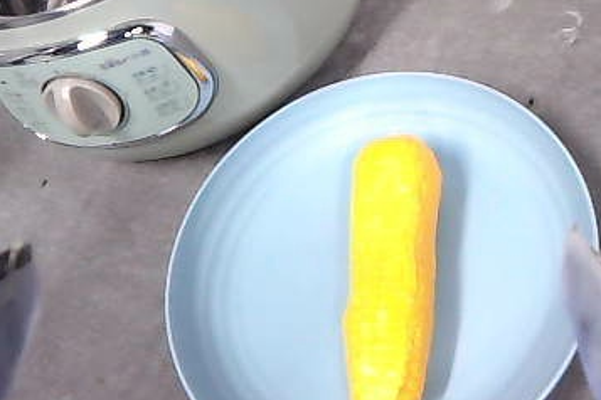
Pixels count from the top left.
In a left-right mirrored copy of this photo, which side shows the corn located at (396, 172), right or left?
Left.
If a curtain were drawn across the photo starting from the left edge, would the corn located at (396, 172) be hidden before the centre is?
No.
